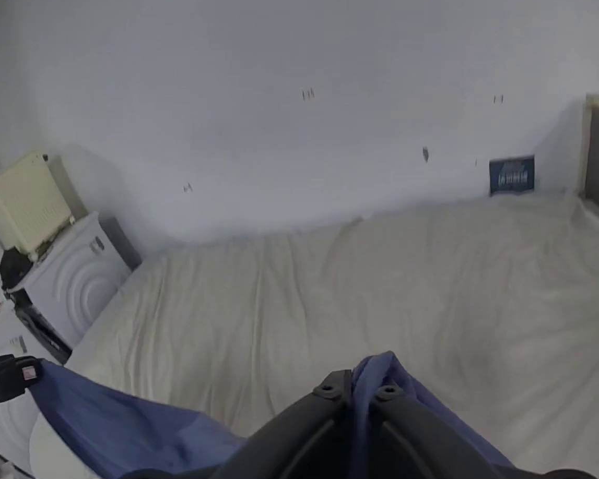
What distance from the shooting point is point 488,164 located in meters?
0.846

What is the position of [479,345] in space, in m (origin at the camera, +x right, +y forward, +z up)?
(0.338, 0.471, -0.208)

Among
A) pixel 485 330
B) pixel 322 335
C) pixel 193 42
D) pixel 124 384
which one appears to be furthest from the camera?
pixel 193 42

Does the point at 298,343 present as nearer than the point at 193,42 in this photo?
Yes

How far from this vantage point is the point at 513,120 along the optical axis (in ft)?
2.415

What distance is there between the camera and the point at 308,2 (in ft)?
2.364

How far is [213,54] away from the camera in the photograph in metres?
0.886

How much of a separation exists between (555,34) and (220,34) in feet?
3.574

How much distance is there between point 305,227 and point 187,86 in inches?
28.47

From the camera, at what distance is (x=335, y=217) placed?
1.134m

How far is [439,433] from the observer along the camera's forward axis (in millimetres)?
61

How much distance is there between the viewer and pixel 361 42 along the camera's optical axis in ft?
2.481

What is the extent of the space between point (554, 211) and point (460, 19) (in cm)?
64.7

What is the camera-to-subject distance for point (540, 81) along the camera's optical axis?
2.066ft

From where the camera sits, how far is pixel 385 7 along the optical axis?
2.210ft

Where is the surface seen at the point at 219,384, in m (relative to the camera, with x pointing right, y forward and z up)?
(-0.199, 0.637, -0.335)

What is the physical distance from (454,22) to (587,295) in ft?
2.692

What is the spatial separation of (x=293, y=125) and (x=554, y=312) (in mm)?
930

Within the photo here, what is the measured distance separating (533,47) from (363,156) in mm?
688

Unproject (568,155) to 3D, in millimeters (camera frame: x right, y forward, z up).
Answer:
(926, 715, 313)

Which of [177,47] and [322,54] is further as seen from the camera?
[177,47]

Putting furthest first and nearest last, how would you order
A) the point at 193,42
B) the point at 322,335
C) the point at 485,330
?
the point at 193,42 > the point at 322,335 > the point at 485,330

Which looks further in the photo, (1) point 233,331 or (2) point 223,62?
(2) point 223,62
